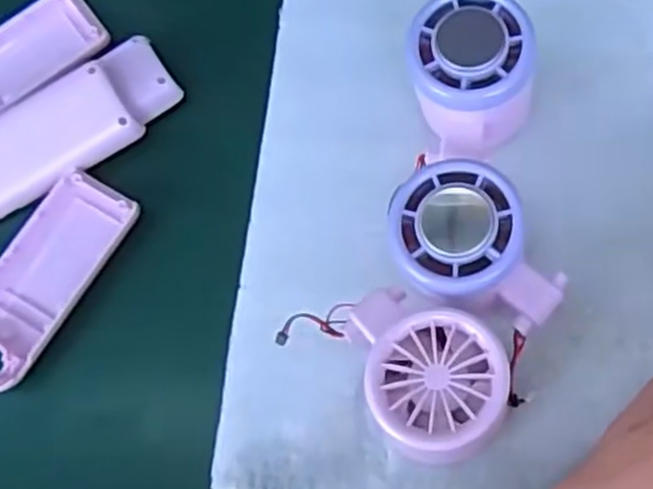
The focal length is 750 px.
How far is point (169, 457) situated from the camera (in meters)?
0.47

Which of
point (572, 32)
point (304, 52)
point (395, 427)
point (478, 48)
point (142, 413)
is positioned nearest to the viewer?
point (395, 427)

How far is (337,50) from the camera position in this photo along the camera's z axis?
38.6 centimetres

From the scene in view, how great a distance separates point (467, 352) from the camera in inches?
11.06

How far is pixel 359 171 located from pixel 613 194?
0.12 m

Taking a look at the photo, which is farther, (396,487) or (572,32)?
(572,32)

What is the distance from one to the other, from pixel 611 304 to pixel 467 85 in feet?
0.38

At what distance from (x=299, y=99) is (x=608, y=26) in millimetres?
158

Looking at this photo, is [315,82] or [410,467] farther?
[315,82]

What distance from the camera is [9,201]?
1.330 feet

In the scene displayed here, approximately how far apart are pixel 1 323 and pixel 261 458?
5.65 inches

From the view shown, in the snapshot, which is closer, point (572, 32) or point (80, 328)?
point (572, 32)

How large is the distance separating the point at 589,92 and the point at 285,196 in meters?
0.15

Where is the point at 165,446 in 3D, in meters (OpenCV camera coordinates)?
(-0.090, 0.117, 0.461)

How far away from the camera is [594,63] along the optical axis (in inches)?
13.74

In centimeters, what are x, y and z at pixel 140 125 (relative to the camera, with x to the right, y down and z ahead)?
(-8.8, -5.9, 39.4)

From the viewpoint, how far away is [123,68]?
39.4cm

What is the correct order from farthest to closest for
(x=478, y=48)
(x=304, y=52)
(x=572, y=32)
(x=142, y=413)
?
(x=142, y=413) → (x=304, y=52) → (x=572, y=32) → (x=478, y=48)

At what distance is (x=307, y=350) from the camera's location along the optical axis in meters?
0.35

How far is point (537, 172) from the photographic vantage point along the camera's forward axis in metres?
0.34

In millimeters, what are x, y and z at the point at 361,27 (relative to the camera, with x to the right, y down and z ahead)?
(19, -111, 386)

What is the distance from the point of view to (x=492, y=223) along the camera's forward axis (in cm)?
28.9
